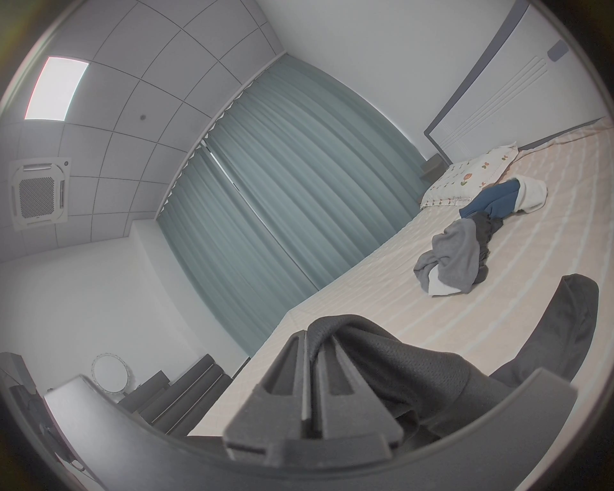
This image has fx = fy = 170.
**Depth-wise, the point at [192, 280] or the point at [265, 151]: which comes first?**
Closer: the point at [265, 151]

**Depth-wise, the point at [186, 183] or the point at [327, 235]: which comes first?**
Closer: the point at [327, 235]

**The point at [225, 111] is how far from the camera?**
Around 1.72 metres.

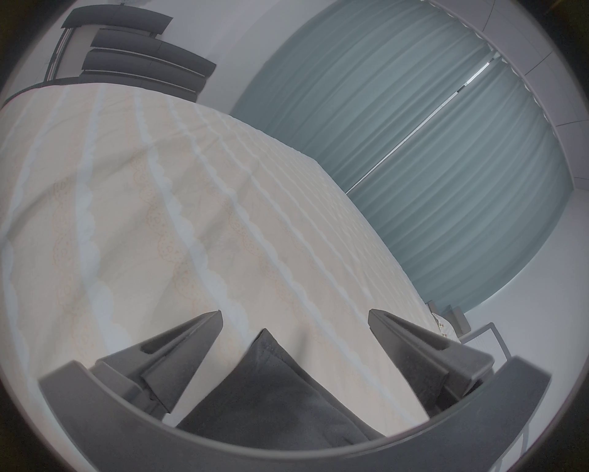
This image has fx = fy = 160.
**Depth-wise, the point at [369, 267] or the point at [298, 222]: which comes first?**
Closer: the point at [298, 222]

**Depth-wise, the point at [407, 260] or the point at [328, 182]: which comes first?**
Closer: the point at [328, 182]

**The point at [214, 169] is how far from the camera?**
Around 0.20 metres.

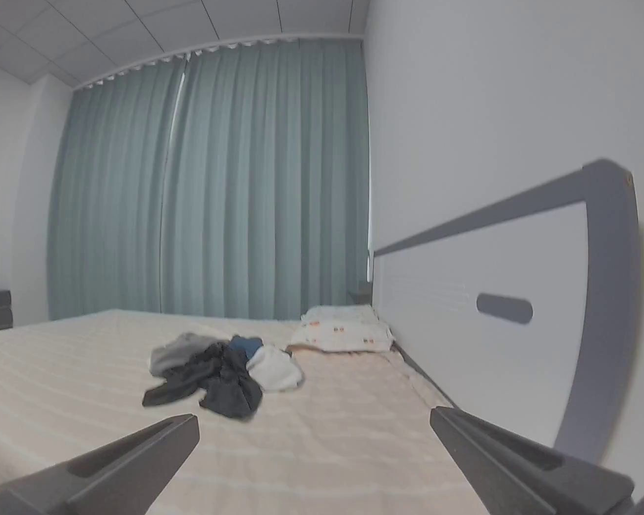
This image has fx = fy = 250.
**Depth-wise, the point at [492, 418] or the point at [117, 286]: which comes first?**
Closer: the point at [492, 418]

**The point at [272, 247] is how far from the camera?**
Around 1.94 metres.

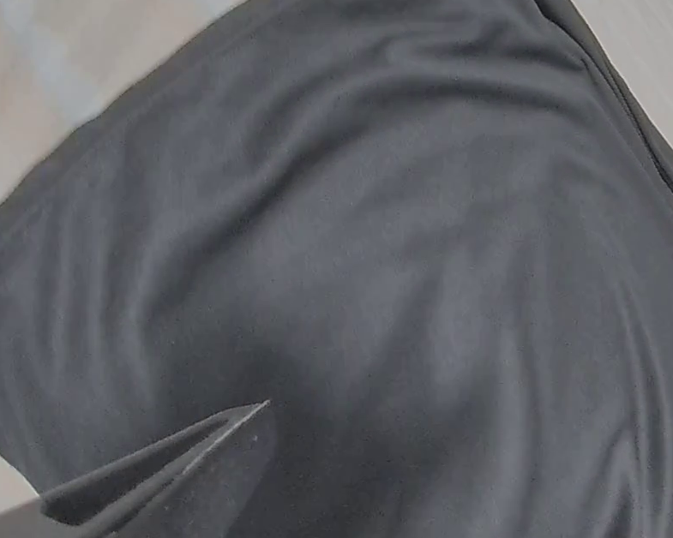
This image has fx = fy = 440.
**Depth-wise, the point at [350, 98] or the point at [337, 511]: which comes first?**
Closer: the point at [337, 511]

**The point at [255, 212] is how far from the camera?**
Around 0.17 metres.

